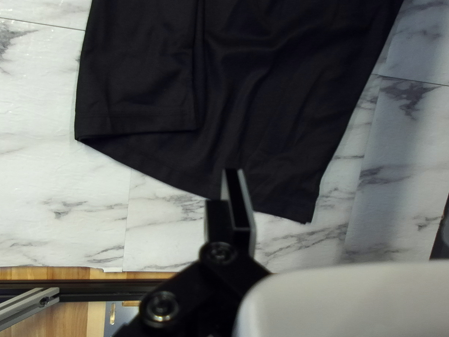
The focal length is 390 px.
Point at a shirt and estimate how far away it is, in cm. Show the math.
Location: (278, 88)
Endpoints: (85, 29), (357, 101)
Size in the image = sqrt((357 - 85)^2 + (101 - 29)^2) = 281 px
True size: about 33.6 cm
Distance = focal length * true size / size in the image = 390 * 33.6 / 281 = 46.6 cm
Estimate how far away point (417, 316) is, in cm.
6.9
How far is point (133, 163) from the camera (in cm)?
44.8
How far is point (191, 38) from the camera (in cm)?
42.7
